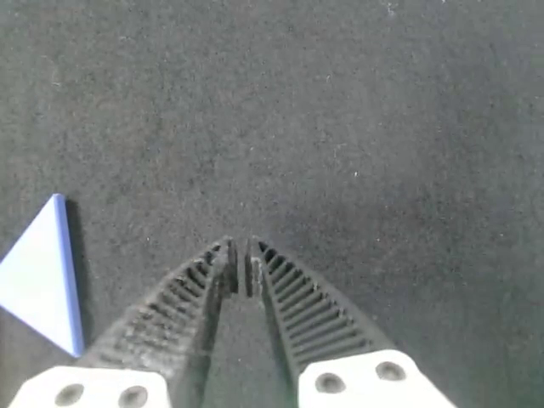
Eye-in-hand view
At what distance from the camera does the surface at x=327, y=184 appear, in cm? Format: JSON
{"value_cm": 17.0}
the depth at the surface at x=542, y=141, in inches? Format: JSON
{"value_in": 7.0}
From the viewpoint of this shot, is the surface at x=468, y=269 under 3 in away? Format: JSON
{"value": false}
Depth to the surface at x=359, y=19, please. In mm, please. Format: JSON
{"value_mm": 185}
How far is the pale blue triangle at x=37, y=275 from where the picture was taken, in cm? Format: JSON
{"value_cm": 15.2}
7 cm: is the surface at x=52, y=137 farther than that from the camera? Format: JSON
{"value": true}
